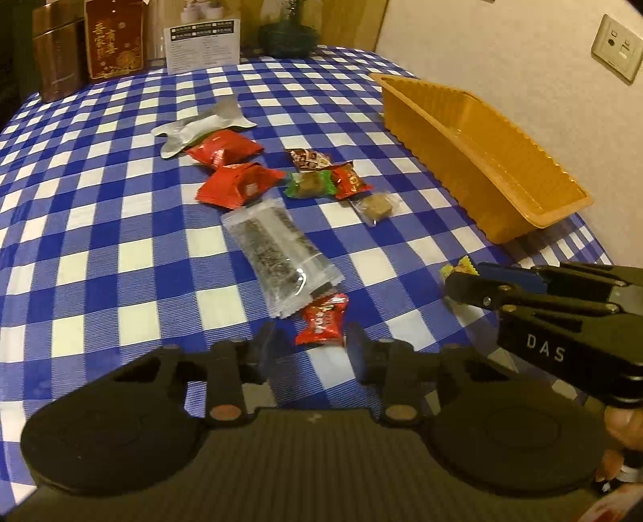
How far back from the lens is the spot at (84, 200)?
(a) 210 mm
(b) 146 mm
(c) 101 mm
=> (a)
Farther one, the spot at (191, 295) or the spot at (163, 21)?
(a) the spot at (163, 21)
(b) the spot at (191, 295)
=> (a)
the depth at the spot at (215, 310)?
(a) 82 mm
(b) 120 mm
(c) 175 mm
=> (c)
